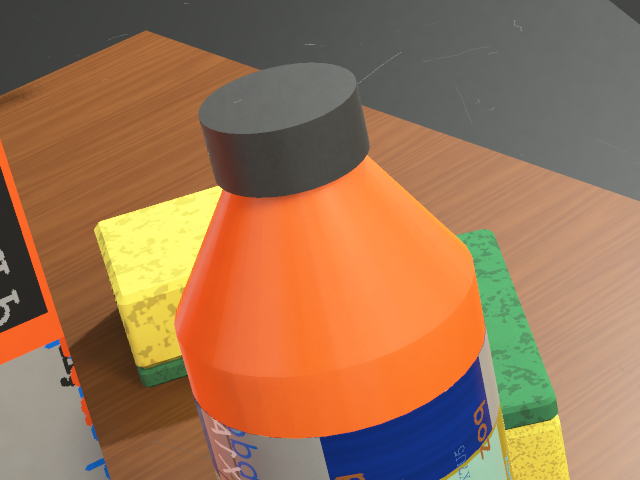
measured depth of point (x=614, y=40)	66 cm.
sensor-to-bottle seen at (x=330, y=302) distance	31 cm.
3D distance between point (x=446, y=401) and the bottle seen at (x=330, y=302)	3 cm.
